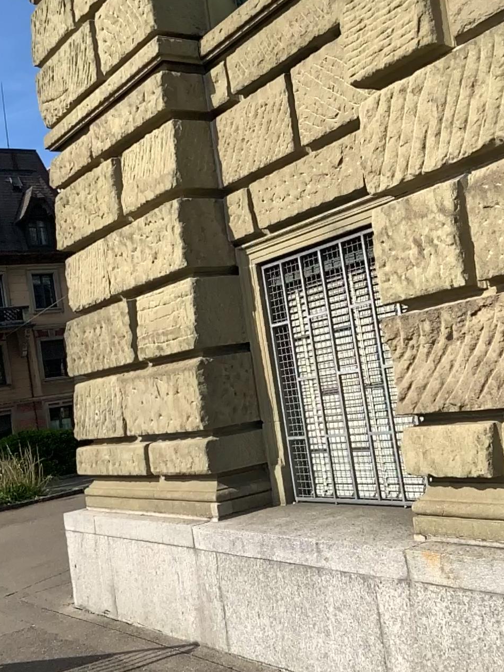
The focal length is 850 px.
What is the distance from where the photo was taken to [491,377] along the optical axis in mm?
3333

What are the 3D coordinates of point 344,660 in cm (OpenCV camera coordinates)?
(43, 151, 396)

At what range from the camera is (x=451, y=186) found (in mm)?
3468

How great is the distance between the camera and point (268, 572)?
446 cm

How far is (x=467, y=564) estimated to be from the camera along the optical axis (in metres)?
3.40

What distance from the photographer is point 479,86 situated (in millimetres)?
3301

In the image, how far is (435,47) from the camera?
349cm

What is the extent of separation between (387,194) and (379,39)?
27.1 inches

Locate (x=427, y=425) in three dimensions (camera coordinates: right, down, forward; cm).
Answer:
(75, 38, 363)

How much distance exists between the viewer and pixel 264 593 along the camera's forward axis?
177 inches

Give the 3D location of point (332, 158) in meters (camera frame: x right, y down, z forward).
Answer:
(0.44, -0.97, 4.61)

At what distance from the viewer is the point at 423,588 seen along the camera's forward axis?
11.7ft

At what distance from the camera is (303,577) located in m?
4.23
